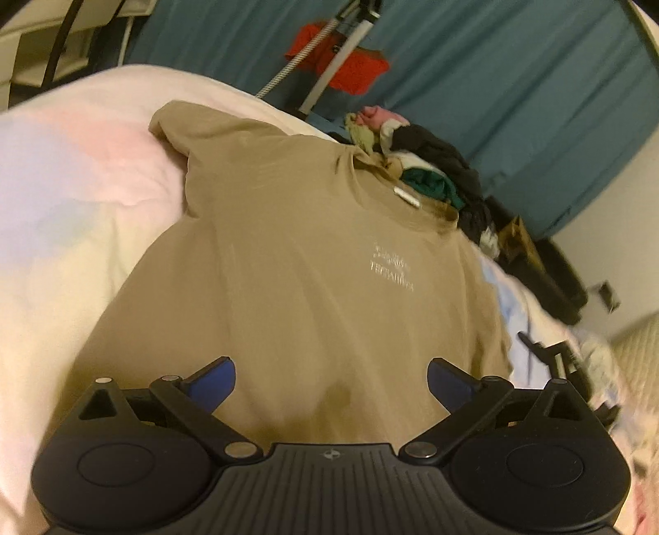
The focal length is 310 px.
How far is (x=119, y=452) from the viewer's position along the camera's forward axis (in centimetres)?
5.1

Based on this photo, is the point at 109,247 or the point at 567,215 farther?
the point at 567,215

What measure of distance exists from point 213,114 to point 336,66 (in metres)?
0.759

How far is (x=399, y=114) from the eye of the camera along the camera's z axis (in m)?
1.317

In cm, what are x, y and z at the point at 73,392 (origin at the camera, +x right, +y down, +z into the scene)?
(-15.9, 6.2, 13.7)

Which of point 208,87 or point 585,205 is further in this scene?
point 585,205

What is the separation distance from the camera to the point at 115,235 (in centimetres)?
22.2

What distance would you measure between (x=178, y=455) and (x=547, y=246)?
2.071m

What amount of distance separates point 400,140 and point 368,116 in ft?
0.719

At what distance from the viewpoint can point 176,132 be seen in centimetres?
29.5

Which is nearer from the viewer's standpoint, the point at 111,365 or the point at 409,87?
the point at 111,365

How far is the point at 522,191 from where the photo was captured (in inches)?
57.20

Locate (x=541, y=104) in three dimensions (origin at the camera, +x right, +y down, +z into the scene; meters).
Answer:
(1.076, -0.956, 1.071)

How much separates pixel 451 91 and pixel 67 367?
5.401 ft

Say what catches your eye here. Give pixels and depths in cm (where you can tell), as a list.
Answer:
- bed (73, 230): 19.6 cm
- tan shirt (297, 288)

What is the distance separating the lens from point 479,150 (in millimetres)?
1356

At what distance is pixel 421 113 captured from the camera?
1294mm

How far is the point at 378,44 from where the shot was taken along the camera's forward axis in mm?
1089
